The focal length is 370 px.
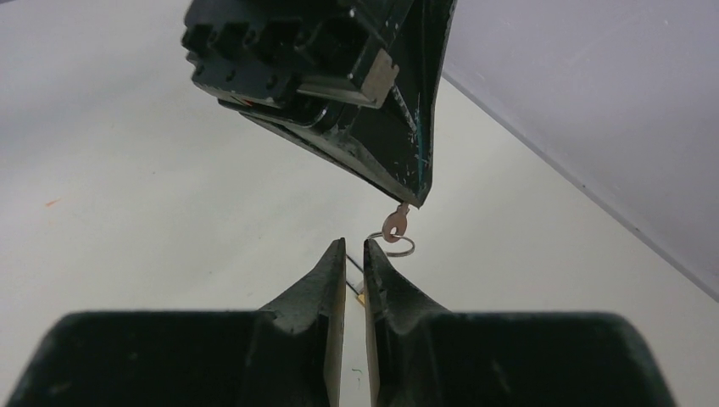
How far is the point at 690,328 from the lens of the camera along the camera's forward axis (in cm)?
44.7

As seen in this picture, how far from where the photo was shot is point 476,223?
448mm

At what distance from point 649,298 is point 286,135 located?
53.1 centimetres

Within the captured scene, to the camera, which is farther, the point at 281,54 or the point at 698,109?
the point at 698,109

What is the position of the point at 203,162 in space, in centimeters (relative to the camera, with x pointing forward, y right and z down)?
(40.5, -17.1, -4.7)

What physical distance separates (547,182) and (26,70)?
25.81 inches

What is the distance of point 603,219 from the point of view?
49.9cm

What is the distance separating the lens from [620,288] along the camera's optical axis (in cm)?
45.1

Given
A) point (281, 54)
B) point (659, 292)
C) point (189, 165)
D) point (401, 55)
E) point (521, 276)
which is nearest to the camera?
point (281, 54)

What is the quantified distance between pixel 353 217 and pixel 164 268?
197 millimetres

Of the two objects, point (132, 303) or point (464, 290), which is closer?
point (132, 303)

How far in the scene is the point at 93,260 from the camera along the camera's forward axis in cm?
33.4

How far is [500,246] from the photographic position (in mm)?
440

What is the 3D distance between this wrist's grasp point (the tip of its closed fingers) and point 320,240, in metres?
0.247

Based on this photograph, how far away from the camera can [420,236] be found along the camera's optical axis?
0.422 m

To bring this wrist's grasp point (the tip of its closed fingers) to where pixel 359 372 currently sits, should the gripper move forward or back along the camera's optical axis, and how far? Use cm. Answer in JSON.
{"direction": "forward", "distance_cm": 19.1}

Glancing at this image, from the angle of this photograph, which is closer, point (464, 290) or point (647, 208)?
point (464, 290)

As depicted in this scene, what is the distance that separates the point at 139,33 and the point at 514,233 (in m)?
0.543

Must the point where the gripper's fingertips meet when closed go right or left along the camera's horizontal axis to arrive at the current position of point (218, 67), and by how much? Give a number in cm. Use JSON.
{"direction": "left", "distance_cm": 3.6}

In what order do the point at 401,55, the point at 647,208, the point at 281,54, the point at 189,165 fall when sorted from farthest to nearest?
the point at 647,208 → the point at 189,165 → the point at 401,55 → the point at 281,54

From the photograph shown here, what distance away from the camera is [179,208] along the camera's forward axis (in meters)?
0.375

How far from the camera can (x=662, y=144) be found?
0.447m

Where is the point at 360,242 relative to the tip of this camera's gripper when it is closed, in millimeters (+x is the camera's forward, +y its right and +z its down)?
(253, 5, 24)

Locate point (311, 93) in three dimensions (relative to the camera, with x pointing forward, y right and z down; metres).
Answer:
(0.082, -0.010, -0.025)

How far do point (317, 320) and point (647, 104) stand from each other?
1.730 ft

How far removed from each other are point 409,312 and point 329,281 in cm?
2.8

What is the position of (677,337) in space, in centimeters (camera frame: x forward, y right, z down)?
(43.7, 38.5, 16.0)
